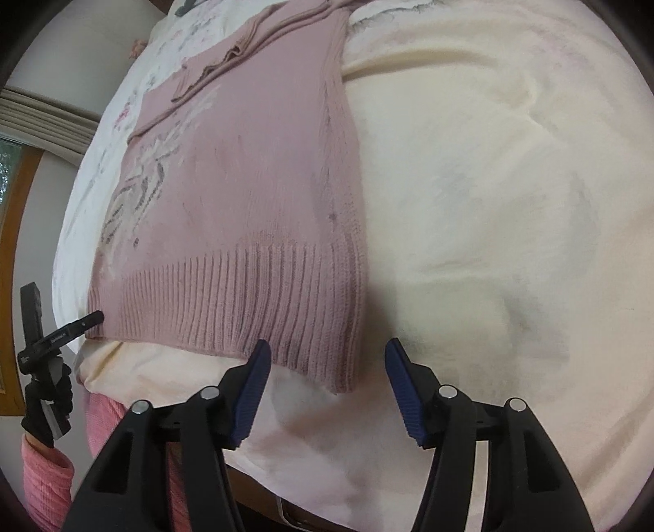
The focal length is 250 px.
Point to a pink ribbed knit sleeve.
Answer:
(45,479)

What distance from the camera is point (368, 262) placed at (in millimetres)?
120

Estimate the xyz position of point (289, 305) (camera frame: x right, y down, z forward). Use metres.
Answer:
(-0.020, 0.015, 0.133)

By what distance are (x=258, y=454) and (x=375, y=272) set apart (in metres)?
0.142

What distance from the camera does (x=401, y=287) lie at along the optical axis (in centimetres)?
11.2

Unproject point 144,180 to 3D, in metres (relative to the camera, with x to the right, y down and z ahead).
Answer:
(-0.245, -0.131, 0.251)

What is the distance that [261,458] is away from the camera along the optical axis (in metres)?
0.134

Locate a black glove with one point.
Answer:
[36,408]

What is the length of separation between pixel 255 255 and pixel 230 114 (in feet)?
0.510

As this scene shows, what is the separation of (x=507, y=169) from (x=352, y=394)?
13.9 cm

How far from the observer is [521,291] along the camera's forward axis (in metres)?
0.086

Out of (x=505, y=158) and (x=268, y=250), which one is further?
(x=268, y=250)

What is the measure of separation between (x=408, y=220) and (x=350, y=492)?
156 mm

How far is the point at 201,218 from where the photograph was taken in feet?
0.580

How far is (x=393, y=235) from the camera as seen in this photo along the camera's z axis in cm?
11.7

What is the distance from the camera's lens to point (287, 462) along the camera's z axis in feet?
0.415

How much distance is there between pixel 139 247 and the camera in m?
0.219

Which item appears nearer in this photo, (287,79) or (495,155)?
(495,155)

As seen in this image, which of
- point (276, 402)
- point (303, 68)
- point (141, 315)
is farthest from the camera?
point (141, 315)
